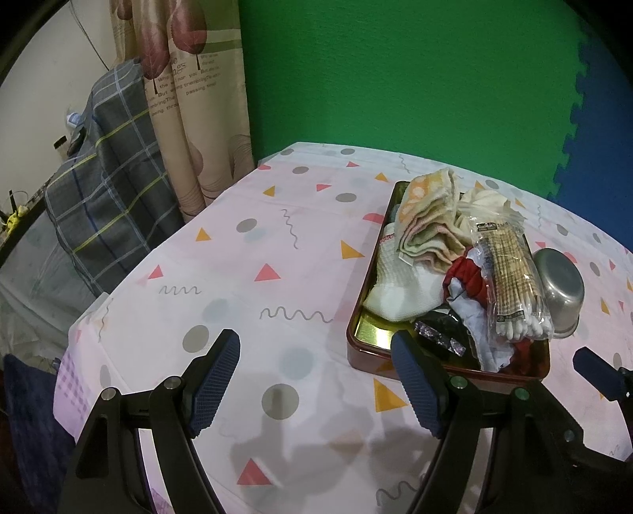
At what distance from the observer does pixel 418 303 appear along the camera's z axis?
0.636 ft

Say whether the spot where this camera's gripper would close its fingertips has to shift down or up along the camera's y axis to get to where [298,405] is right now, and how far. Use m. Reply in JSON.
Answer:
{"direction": "down", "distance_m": 0.077}

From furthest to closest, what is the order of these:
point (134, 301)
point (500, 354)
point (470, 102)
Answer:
point (470, 102) → point (134, 301) → point (500, 354)

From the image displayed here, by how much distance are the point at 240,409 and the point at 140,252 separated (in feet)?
2.019

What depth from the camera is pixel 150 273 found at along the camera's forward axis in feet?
0.973

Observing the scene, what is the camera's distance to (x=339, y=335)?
0.713 ft

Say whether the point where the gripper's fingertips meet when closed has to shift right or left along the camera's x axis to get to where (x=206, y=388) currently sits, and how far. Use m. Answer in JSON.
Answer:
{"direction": "left", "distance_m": 0.039}

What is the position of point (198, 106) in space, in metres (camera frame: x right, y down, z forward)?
(-0.220, -0.308, 0.347)

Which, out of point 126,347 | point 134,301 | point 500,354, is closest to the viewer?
point 500,354

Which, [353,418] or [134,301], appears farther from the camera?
[134,301]

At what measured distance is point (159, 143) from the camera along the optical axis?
1.276ft

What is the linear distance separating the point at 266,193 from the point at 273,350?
0.281 meters

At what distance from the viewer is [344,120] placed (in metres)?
0.483

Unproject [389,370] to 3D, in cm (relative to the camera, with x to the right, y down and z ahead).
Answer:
(5.8, 7.9, 17.2)

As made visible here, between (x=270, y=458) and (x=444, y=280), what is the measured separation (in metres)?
0.199

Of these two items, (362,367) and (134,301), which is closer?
(362,367)

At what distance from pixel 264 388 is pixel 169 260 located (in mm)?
235

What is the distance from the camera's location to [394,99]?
39.5 centimetres

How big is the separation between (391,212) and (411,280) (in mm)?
100

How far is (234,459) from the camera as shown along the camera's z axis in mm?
146

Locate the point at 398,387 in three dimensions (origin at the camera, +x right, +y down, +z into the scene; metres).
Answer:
(0.070, 0.099, 0.178)

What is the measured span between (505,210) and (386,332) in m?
0.164

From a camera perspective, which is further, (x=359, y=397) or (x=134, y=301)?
(x=134, y=301)

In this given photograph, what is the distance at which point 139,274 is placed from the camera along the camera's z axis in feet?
0.971

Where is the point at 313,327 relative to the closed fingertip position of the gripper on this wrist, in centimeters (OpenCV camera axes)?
(-0.1, 2.0, 9.4)

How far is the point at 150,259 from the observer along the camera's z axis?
31.4cm

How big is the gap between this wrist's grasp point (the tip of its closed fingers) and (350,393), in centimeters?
8.9
